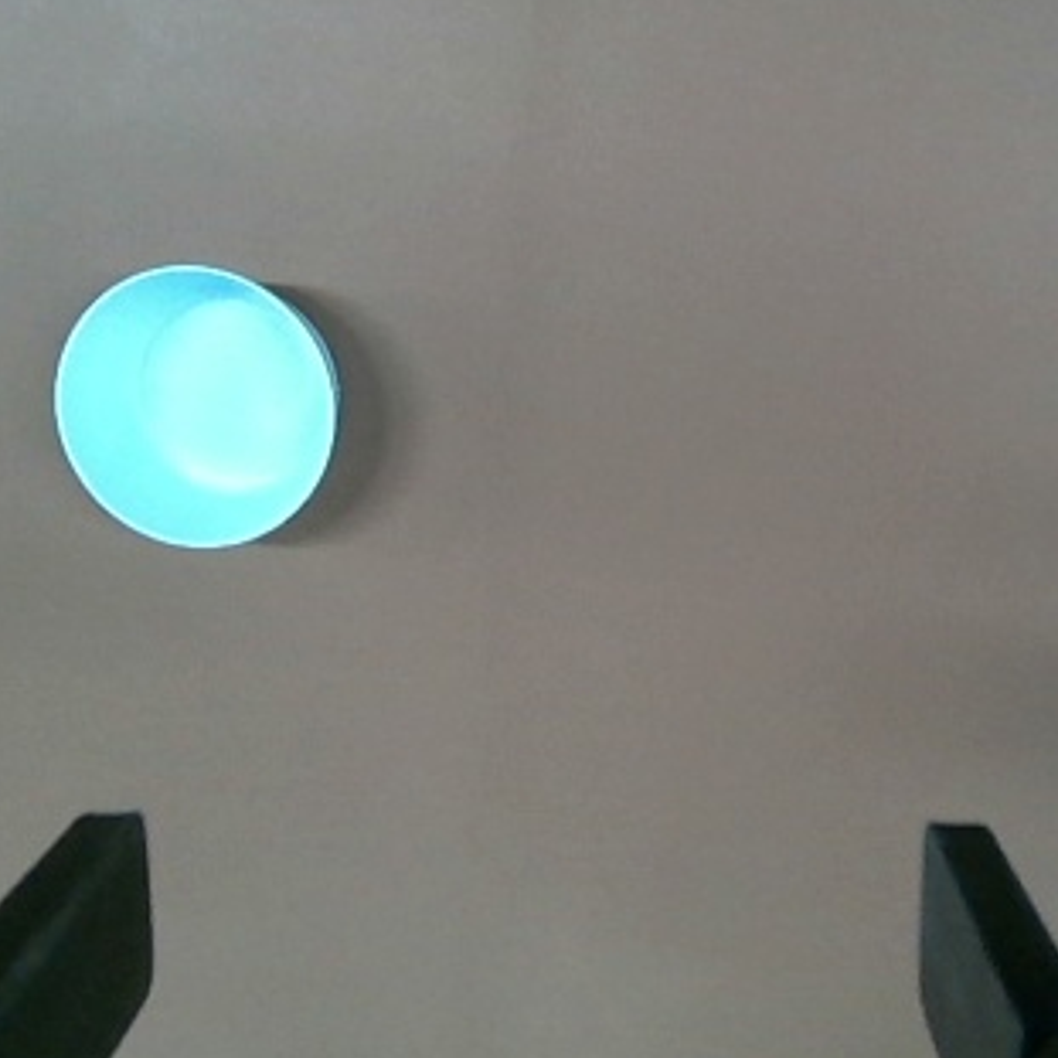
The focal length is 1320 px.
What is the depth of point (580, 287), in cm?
56.8
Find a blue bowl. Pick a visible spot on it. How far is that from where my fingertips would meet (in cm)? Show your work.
Where the fingertips would meet: pixel (547, 852), depth ≈ 16.4 cm
Blue bowl: pixel (195, 403), depth ≈ 58.0 cm
Forward = object depth - fingertip depth = 58.0 - 16.4 = 41.6 cm
Right of the fingertips ≈ -18.3 cm
Down from the fingertips ≈ -4.6 cm
Total distance = √(forward² + right² + down²) = √(41.6² + (-18.3)² + (-4.6)²) = 45.7 cm
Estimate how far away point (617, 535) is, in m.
0.582
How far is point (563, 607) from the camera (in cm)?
58.9
